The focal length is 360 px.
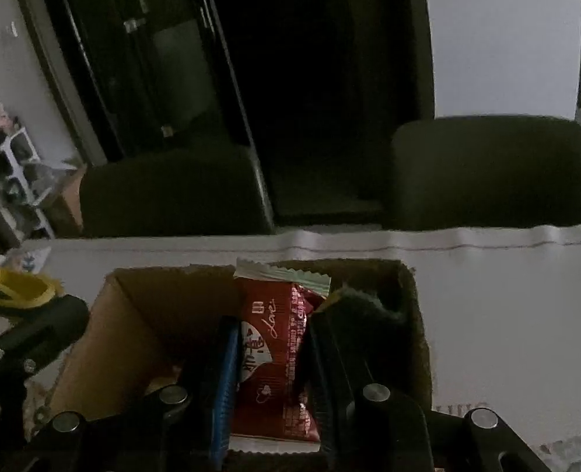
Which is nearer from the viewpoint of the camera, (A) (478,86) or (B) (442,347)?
(B) (442,347)

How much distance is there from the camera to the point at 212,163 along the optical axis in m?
0.520

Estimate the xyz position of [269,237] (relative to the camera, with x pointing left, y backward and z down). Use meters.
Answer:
(0.031, -0.521, 0.003)

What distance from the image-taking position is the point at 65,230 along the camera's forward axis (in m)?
1.614

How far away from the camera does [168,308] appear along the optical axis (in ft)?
0.957

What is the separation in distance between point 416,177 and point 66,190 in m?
1.592

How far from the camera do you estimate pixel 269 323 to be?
4.43 inches

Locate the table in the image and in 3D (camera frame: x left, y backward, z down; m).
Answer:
(529, 297), at (-0.280, -0.349, 0.071)

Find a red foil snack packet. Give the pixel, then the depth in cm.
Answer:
(275, 343), 11.0 cm

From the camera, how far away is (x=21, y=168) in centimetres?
143.0

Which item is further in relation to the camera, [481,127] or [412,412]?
[481,127]

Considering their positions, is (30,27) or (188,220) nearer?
(188,220)

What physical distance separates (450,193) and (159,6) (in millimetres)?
1285

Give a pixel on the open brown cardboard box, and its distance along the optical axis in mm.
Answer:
(126, 325), 283 mm

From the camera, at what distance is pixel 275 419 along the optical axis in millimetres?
101

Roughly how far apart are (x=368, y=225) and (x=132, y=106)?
1208 mm

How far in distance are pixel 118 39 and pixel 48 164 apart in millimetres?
711

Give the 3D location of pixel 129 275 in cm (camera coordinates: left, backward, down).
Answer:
(13.1, -27.2, 3.2)

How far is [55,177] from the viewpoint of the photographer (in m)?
1.445

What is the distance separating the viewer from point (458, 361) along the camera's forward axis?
31.7 centimetres
